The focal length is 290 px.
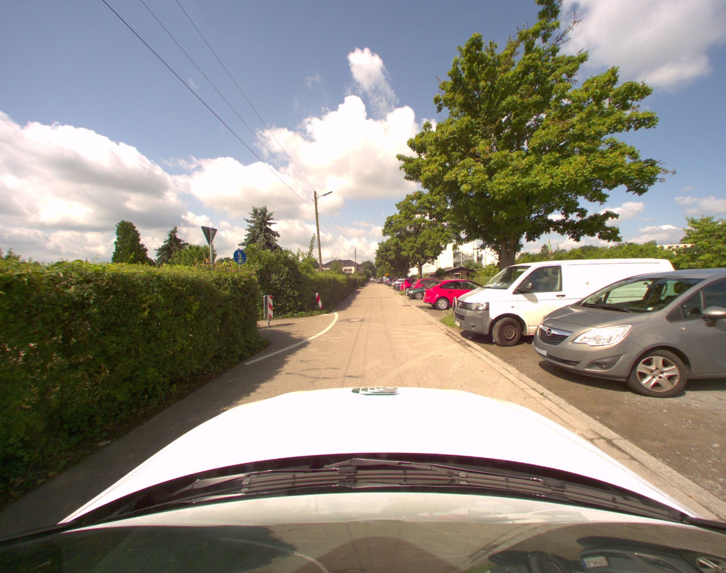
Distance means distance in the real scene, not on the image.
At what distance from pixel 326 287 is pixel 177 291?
35.7 ft

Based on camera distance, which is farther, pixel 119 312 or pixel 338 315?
pixel 338 315

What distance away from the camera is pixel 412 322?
391 inches

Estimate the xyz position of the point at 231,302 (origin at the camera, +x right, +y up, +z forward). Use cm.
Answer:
(-238, -28, 530)

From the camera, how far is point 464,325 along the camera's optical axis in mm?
6817

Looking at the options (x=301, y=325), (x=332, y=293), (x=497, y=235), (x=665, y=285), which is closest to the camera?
(x=665, y=285)

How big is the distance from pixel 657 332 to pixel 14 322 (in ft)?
21.2

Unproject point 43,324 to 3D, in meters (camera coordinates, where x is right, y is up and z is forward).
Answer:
(-2.54, -0.30, 2.37)

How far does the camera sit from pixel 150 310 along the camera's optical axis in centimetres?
352

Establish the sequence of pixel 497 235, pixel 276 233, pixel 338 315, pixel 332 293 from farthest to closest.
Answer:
pixel 276 233 → pixel 332 293 → pixel 338 315 → pixel 497 235

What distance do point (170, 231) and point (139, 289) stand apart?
44.7 metres

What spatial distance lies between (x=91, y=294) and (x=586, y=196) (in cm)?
1009

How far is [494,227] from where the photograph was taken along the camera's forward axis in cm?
869

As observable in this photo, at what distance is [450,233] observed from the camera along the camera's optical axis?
2436cm

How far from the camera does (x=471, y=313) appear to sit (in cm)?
660

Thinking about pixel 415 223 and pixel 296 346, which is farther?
pixel 415 223

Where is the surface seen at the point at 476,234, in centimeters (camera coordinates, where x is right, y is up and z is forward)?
(360, 161, 885)

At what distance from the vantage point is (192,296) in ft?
13.7

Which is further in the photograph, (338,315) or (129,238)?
(129,238)

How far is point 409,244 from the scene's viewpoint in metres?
24.0

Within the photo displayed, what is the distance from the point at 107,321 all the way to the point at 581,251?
83.6 ft

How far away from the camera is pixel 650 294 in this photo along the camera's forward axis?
4.98 meters

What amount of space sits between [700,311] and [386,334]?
5.86 metres
